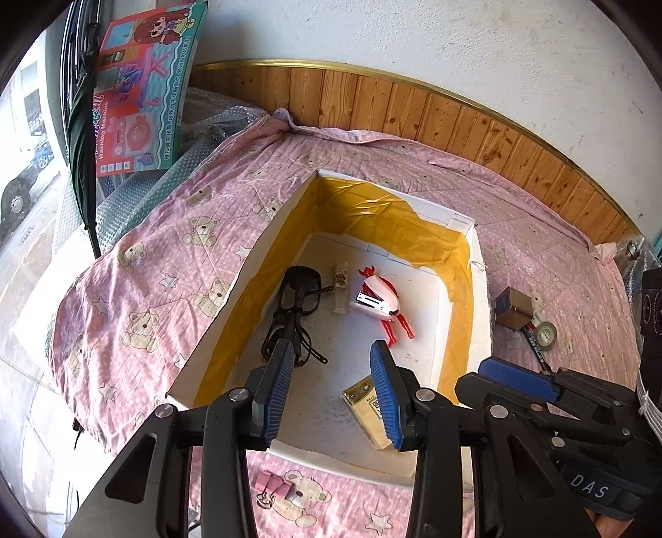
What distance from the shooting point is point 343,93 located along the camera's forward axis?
1.788ft

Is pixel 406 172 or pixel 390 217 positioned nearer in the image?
pixel 390 217

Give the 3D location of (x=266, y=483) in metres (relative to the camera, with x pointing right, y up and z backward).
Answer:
(-0.065, -0.205, -0.190)

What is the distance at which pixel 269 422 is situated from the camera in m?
0.072

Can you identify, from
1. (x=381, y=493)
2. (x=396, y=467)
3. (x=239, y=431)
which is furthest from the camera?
(x=396, y=467)

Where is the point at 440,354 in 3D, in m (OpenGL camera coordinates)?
(0.145, -0.097, -0.305)

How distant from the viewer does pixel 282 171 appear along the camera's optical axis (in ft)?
1.577

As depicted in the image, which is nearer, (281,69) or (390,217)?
(390,217)

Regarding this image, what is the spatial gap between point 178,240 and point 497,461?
43.8 centimetres

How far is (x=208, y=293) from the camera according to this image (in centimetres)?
32.1

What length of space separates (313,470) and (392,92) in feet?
2.509

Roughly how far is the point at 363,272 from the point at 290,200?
15.0 cm

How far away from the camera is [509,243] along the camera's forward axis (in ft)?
1.483

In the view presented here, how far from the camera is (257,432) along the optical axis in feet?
0.220

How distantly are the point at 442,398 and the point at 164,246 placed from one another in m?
0.414

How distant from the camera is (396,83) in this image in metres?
0.488

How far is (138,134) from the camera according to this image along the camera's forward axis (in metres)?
0.407

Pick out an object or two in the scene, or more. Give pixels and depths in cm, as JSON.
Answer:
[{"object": "pink clip", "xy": [271, 488], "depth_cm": 18.7}]
